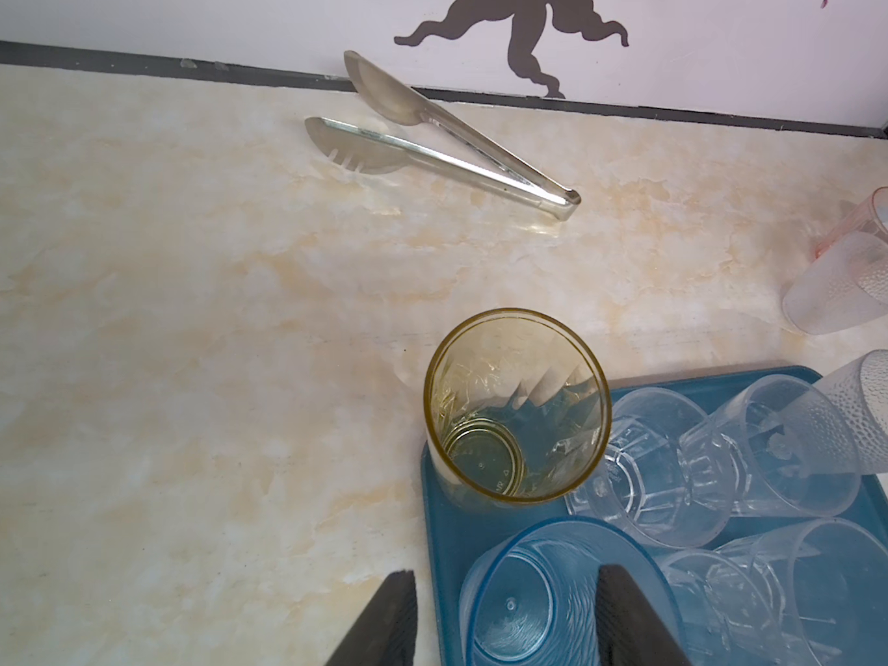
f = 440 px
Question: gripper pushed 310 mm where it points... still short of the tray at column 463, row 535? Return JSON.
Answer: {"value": false}

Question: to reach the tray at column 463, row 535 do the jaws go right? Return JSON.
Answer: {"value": false}

